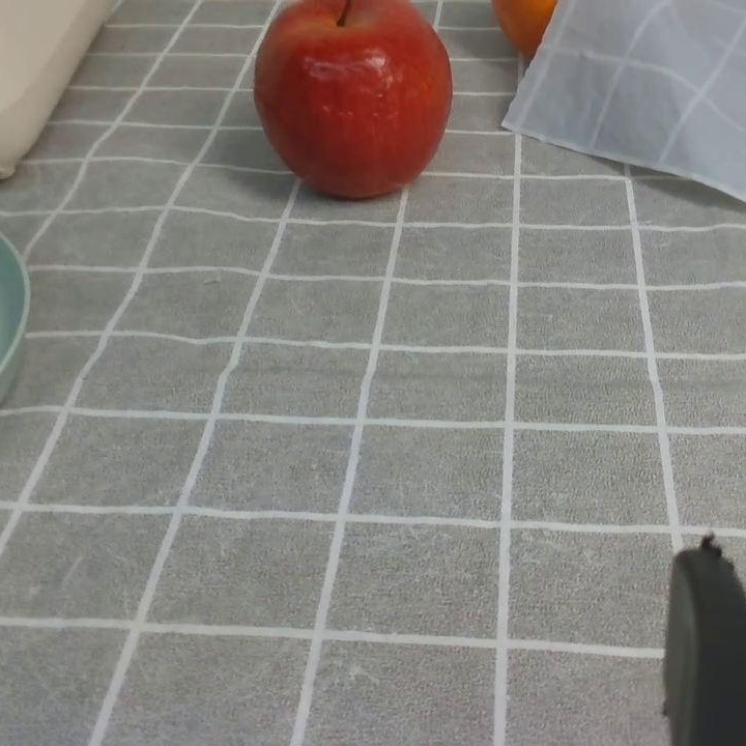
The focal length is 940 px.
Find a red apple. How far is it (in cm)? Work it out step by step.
Position in the image: (353, 70)
Opposite edges: (254, 99), (451, 99)
Size in the image = 451 - 254 = 197 px
Physical size ≈ 7.9 cm
Distance = focal length × physical size / size in the image = 940 × 7.9 / 197 = 37.7 cm
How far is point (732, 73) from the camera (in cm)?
43.7
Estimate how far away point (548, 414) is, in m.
0.306
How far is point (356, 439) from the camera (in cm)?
30.0
